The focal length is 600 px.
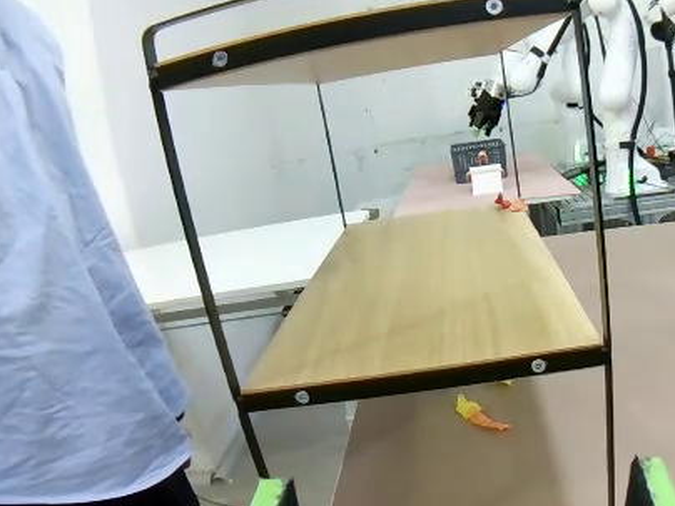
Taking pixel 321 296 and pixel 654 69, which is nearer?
pixel 321 296

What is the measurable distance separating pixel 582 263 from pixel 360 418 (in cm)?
47.0

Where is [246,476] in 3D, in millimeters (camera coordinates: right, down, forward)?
(-322, 740, 1915)

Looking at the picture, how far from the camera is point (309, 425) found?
2143 mm

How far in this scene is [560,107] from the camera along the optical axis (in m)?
2.599

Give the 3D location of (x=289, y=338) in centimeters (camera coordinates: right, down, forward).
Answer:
(-3.1, 5.4, 38.7)

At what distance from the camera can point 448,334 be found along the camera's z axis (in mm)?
339

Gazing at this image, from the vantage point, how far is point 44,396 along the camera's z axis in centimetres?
45.0

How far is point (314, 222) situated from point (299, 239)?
6.33 inches

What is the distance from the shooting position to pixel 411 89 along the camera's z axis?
335.4 cm

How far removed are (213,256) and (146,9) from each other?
117.9 centimetres

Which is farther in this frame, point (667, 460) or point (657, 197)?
point (657, 197)

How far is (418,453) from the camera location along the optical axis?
1.662ft

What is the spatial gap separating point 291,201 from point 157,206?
1.565m

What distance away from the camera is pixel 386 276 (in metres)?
0.473

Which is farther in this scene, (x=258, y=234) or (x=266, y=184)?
(x=266, y=184)

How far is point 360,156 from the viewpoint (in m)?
3.488
